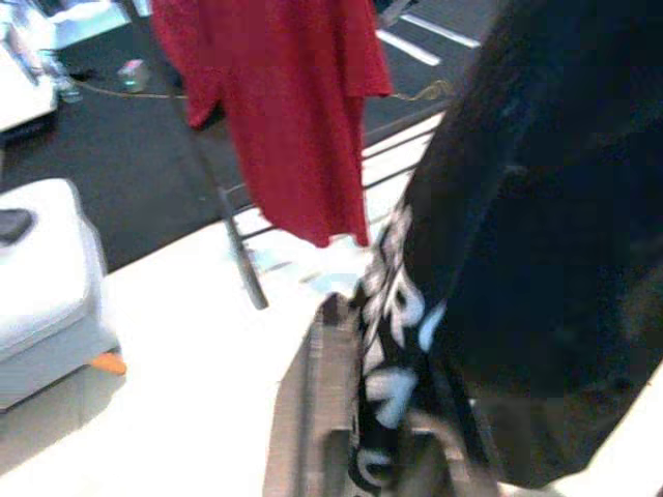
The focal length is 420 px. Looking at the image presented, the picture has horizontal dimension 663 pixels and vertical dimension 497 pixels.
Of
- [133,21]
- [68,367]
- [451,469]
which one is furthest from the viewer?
[68,367]

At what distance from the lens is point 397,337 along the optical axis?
0.070 metres

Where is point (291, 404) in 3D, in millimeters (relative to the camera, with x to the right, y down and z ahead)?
(-7, 26, 70)

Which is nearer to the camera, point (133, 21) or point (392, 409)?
point (392, 409)

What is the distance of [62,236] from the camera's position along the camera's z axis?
0.924 metres

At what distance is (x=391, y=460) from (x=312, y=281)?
1071mm

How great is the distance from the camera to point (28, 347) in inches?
32.08

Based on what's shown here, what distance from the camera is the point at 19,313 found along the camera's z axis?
79.9 cm

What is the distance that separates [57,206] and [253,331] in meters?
0.556

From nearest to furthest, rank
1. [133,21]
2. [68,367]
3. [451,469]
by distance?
[451,469] → [133,21] → [68,367]

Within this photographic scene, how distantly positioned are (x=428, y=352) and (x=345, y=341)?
0.016 meters

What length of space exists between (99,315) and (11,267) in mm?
196

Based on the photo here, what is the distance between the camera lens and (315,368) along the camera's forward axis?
72 millimetres

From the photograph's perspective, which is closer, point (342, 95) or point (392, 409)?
point (392, 409)

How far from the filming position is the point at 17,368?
0.836 meters

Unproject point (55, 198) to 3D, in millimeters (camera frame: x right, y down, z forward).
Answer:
(-683, -122, 1024)

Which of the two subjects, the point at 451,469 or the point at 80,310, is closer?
the point at 451,469

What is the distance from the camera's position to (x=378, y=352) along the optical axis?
0.243 ft

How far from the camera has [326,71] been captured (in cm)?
75.2

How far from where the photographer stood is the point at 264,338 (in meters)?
1.039

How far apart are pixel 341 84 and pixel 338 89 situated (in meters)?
0.011

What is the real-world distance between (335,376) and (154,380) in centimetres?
108.9

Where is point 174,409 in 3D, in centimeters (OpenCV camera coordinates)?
(-36.8, 37.2, 96.6)
